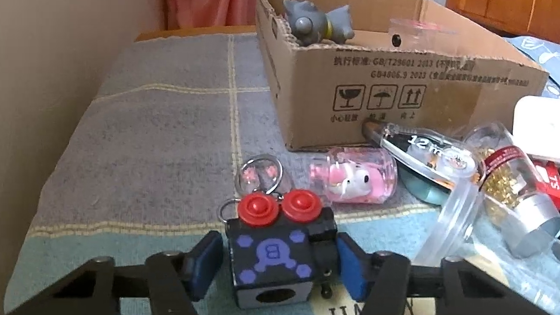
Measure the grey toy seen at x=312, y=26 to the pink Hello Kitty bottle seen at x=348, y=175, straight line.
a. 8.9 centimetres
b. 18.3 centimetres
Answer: b
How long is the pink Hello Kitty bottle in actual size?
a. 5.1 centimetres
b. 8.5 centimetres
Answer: a
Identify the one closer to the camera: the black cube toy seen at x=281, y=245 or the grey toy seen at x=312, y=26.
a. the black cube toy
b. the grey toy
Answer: a
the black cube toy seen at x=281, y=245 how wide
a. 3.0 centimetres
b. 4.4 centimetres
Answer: b
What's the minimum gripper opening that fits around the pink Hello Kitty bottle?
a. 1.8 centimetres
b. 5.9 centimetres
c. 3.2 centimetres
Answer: c
